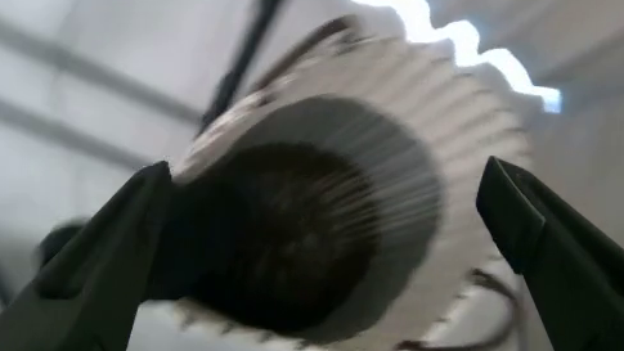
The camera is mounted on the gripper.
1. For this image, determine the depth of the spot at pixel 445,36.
Roughly 1231 millimeters.
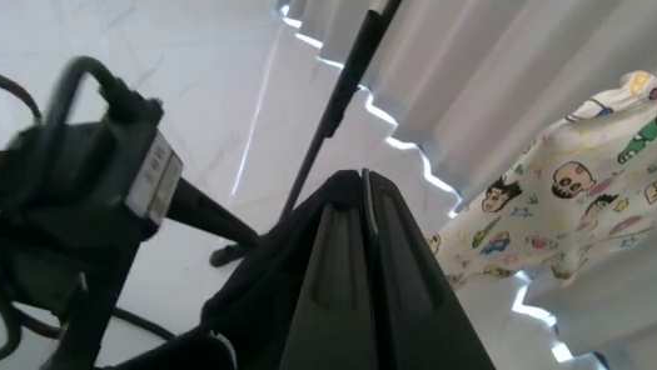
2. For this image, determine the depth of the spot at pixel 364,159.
Roughly 1522 millimeters.
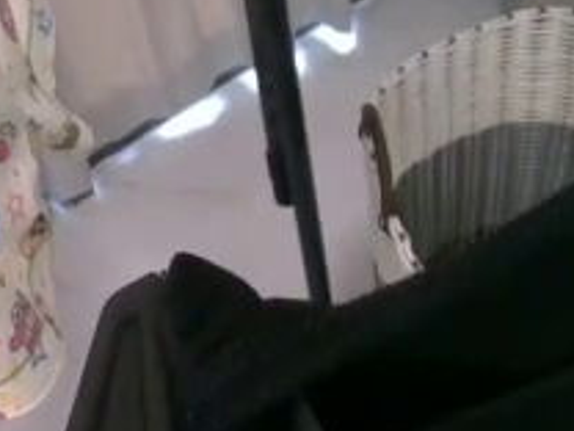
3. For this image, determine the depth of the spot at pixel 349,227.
Roughly 1536 millimeters.
